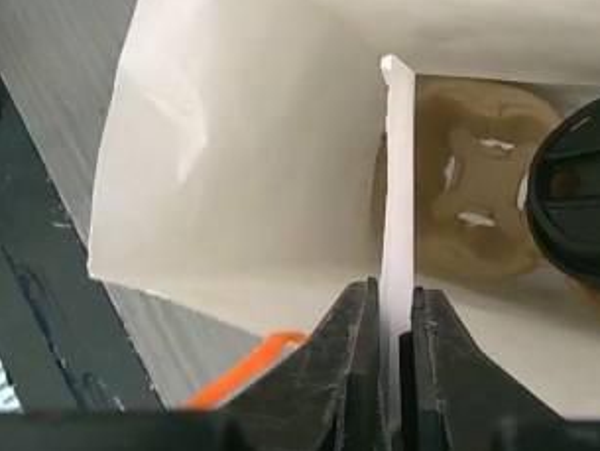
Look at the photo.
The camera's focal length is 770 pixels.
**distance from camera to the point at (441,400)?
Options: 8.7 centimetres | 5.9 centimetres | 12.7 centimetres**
8.7 centimetres

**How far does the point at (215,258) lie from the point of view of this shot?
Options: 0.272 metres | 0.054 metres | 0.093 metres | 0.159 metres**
0.272 metres

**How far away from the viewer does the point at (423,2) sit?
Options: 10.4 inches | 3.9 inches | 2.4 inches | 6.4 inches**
10.4 inches

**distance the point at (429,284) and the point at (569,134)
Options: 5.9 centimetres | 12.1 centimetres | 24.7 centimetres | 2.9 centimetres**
12.1 centimetres

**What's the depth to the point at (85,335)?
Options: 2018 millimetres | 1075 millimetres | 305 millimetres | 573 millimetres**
573 millimetres

